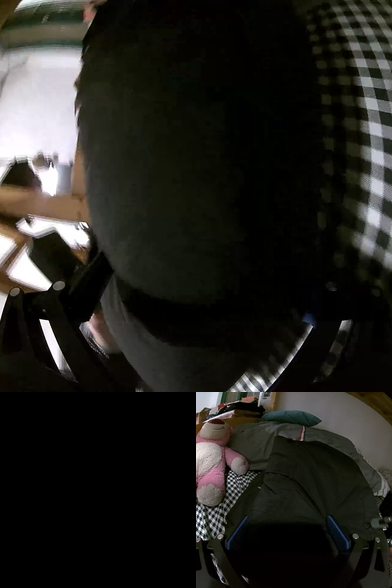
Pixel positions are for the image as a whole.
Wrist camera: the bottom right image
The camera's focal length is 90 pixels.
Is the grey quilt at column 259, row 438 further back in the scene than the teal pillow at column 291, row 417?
No

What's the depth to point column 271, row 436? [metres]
That's 0.332 m.

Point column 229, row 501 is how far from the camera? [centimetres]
I'd say 18.6 cm.

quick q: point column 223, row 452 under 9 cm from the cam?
No

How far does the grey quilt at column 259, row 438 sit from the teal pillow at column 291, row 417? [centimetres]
My estimate is 38.0 cm.

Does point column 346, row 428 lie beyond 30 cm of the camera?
Yes

